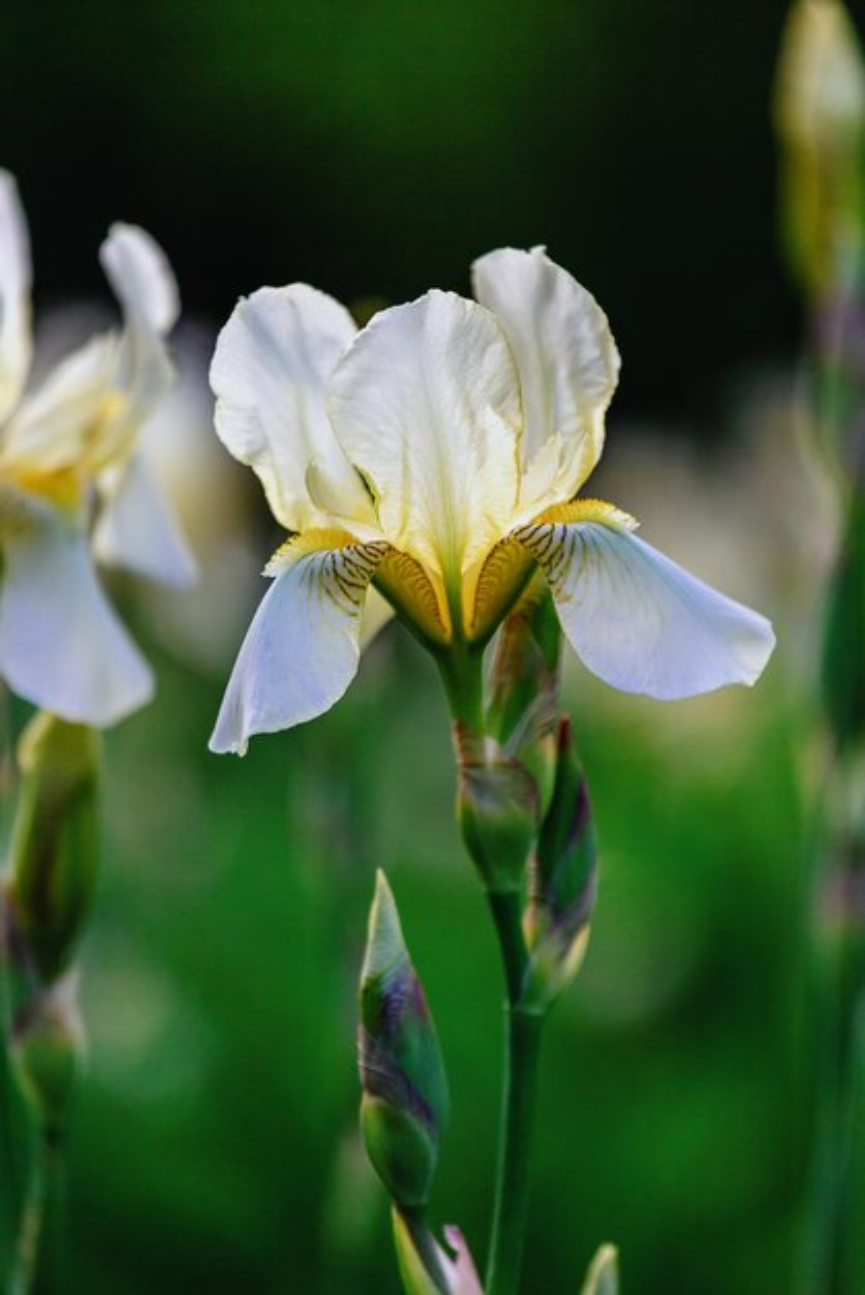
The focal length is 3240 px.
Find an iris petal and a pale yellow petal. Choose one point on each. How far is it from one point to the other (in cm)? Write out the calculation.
Iris petal: at (644, 611), depth ≈ 47.7 cm
Pale yellow petal: at (433, 427), depth ≈ 49.7 cm
Difference in the image plane ≈ 4.2 cm
Depth difference = 49.7 − 47.7 = 2.0 cm
Distance = √(difference in the image plane² + depth difference²) = √(4.2² + 2.0²) = 4.7 cm
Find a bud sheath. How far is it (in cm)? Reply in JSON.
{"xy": [400, 1062], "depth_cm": 47.3}
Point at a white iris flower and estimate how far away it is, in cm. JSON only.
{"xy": [448, 493], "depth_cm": 50.2}
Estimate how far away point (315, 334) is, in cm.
51.6
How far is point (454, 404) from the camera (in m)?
0.494
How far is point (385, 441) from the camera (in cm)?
49.5
